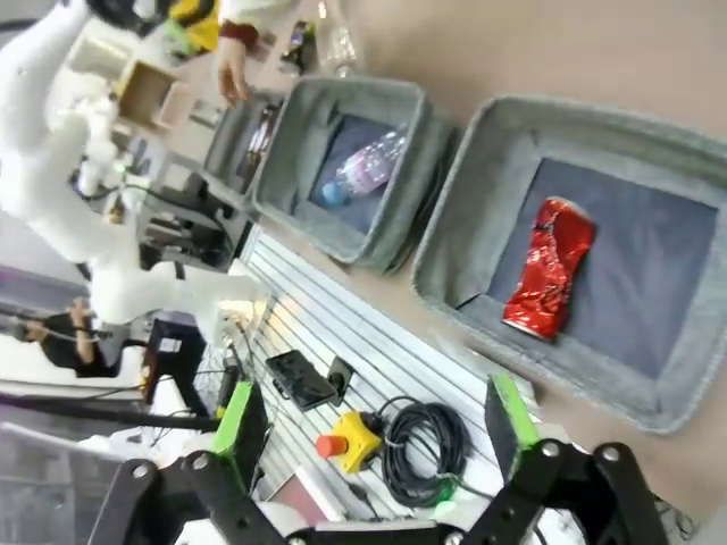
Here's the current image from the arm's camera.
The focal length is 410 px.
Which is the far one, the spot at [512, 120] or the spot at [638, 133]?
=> the spot at [512, 120]
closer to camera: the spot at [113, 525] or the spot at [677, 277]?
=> the spot at [113, 525]
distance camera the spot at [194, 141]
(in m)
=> 2.203m
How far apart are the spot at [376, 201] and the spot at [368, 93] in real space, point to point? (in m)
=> 0.156m
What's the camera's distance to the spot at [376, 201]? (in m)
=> 0.564m
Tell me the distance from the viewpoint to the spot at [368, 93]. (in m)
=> 0.536m
